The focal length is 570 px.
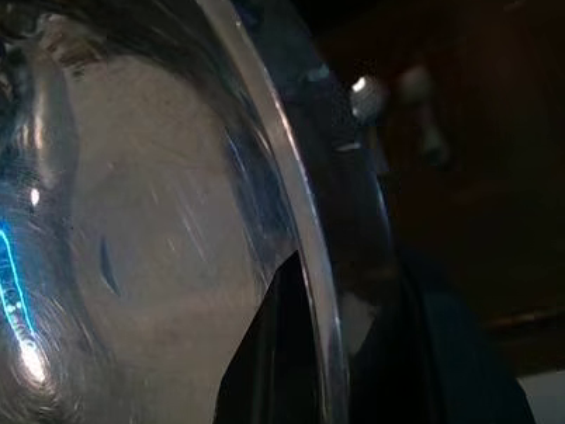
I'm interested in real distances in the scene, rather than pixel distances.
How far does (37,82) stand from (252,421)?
0.330 ft

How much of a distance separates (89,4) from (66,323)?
76 mm

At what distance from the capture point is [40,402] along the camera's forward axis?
0.482ft

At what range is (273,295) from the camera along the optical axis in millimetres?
76

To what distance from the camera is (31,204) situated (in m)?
0.140

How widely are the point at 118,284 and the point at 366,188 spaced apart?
7.9cm

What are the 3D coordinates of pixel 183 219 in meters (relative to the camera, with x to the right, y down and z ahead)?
(-0.021, 0.002, 0.120)

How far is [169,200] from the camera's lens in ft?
0.399

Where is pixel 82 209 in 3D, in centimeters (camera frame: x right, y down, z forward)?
(-4.7, -0.1, 13.4)

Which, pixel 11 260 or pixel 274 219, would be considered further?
pixel 11 260

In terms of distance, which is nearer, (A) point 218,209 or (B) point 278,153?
(B) point 278,153

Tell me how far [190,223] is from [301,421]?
0.061 metres

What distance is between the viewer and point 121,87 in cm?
12.2

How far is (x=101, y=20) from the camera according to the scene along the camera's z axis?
11.5 centimetres

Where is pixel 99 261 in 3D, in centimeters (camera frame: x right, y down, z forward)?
(-4.3, 1.2, 13.3)

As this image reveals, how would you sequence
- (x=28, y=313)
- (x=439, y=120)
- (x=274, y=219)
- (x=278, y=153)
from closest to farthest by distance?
(x=278, y=153)
(x=274, y=219)
(x=28, y=313)
(x=439, y=120)

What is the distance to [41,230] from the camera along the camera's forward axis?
14.0cm

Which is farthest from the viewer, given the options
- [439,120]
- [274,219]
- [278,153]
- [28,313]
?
[439,120]

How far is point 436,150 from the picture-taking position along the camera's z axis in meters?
0.411

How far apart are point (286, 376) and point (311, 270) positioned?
0.013m

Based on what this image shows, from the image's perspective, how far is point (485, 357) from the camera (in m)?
0.069
